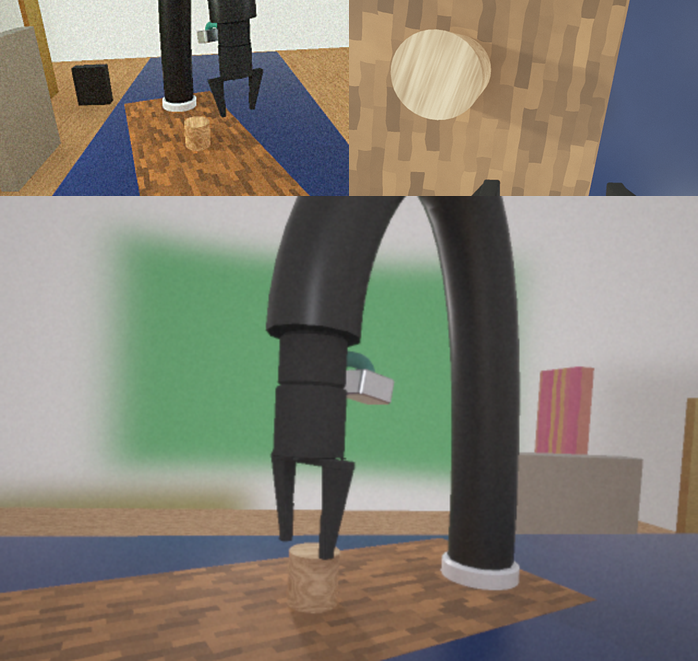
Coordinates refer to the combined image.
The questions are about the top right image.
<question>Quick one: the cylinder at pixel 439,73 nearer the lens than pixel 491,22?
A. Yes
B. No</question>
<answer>A.</answer>
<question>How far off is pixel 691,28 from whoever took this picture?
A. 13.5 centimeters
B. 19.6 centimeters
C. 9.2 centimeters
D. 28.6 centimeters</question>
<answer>B.</answer>
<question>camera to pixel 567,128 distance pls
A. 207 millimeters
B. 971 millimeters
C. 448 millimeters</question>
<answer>A.</answer>
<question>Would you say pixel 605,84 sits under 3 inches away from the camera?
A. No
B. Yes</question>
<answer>A.</answer>
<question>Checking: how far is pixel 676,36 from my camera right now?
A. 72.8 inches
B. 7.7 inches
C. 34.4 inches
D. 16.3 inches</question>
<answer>B.</answer>
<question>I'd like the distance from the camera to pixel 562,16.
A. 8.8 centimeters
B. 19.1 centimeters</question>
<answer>B.</answer>
